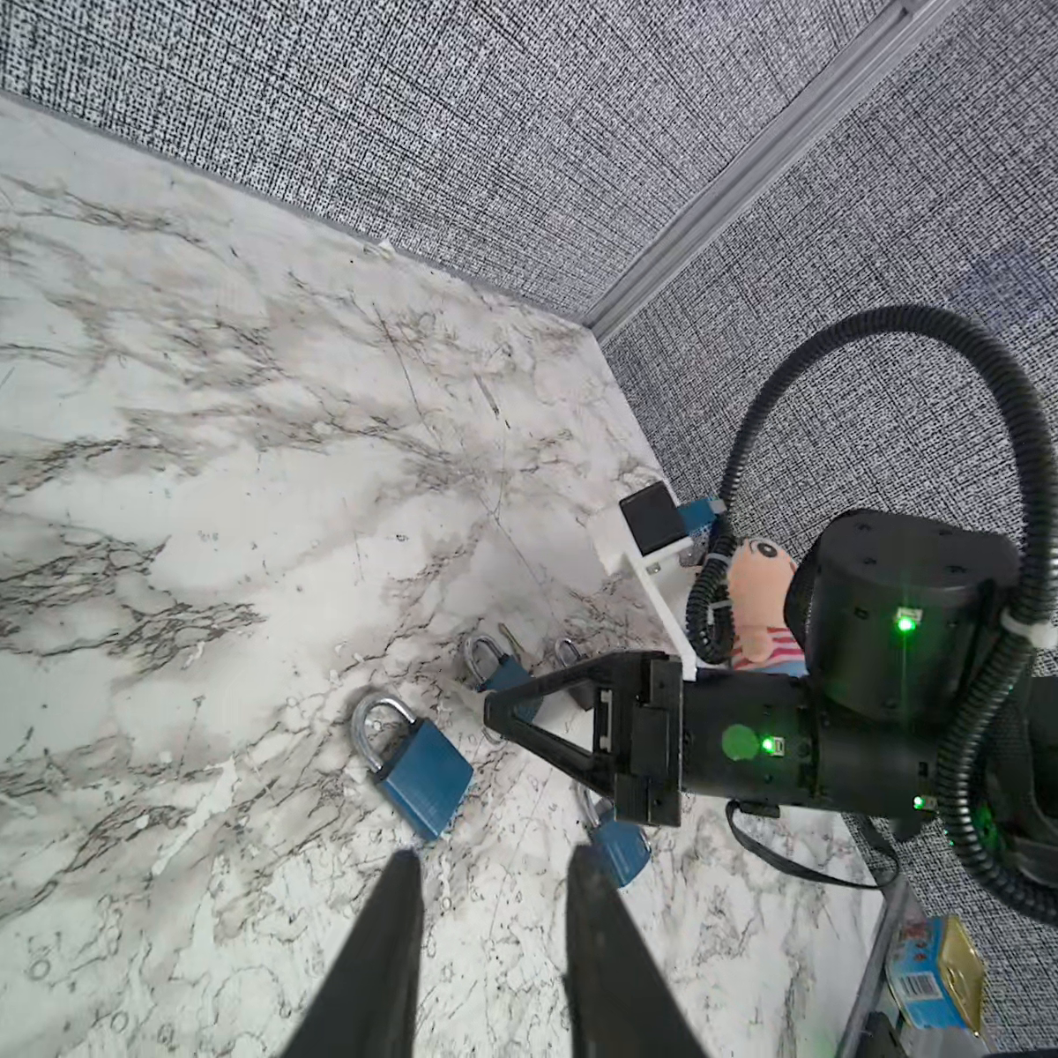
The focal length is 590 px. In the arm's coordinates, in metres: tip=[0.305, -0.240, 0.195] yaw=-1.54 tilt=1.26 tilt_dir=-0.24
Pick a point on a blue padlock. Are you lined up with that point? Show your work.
Blue padlock: pixel (427, 773)
Spot straight below the gripper: (139, 989)
Gap right in the image ~ 0.103 m
Gap up in the image ~ 0.088 m
Image right, in the arm's axes = (cos(yaw), sin(yaw)) = (cos(-1.54), sin(-1.54)) = (0.031, -1.000)
Image up, in the arm's axes = (-sin(yaw), cos(yaw)) = (1.000, 0.031)
Move = gap right * image right + gap up * image up = 0.103 * (0.031, -1.000) + 0.088 * (1.000, 0.031) = (0.091, -0.100) m
Target = tip + move = (0.305, -0.240) + (0.091, -0.100) = (0.396, -0.340) m
Distance to move = sqrt(0.091**2 + (-0.100)**2) = 0.135 m
Lined up (within 0.02 m)? 0.135 >= 0.02, so no
